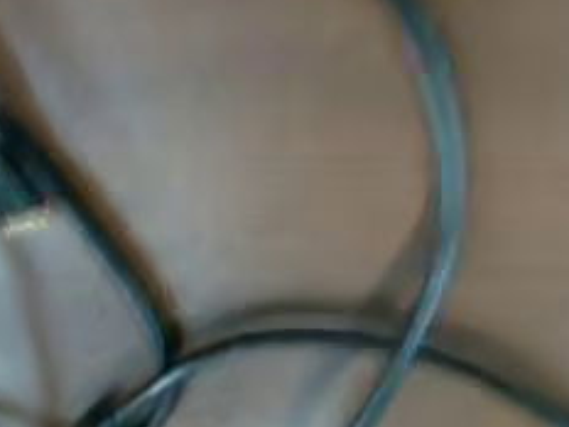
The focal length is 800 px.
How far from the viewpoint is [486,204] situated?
16.8 centimetres

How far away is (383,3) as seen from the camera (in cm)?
15.2

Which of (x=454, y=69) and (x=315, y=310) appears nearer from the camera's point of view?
(x=454, y=69)

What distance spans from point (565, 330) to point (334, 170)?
65 mm

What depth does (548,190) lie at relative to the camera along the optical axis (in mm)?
160

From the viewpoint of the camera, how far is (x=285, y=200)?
0.620ft

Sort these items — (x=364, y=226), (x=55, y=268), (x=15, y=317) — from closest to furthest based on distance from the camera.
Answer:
1. (x=364, y=226)
2. (x=55, y=268)
3. (x=15, y=317)

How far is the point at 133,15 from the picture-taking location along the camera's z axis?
177mm

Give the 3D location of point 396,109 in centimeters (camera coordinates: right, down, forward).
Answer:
(2.3, -2.1, 16.4)

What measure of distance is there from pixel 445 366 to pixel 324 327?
33 mm

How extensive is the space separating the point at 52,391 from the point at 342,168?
0.151 m

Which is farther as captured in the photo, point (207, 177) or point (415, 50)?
point (207, 177)

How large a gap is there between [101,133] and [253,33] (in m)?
0.053

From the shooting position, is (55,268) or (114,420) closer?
(55,268)

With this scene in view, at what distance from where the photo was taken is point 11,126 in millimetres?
209

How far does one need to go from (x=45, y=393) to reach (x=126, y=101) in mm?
131

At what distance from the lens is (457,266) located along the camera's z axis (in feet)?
0.590

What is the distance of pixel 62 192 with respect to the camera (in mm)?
213

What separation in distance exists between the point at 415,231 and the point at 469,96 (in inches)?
1.44

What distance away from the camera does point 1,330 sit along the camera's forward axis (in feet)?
0.874

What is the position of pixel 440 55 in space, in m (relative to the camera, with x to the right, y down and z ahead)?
(0.030, -0.030, 0.153)

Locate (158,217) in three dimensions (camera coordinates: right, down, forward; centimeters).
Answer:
(-3.1, 0.1, 20.9)

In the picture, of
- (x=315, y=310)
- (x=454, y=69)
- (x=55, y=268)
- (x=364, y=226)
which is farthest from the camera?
(x=55, y=268)
